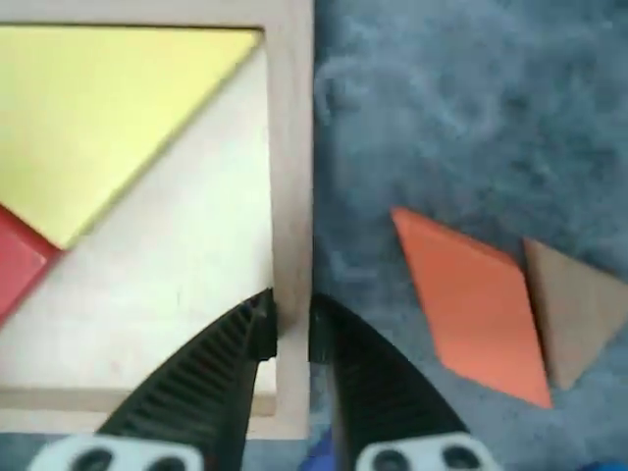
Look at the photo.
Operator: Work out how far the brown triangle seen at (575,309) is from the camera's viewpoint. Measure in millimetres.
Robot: The depth is 115 millimetres.
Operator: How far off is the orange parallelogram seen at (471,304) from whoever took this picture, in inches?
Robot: 4.5 inches from the camera.
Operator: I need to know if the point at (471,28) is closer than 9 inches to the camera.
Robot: Yes.
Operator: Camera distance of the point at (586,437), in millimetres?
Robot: I'd say 143 millimetres.
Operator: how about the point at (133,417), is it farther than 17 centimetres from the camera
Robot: No.
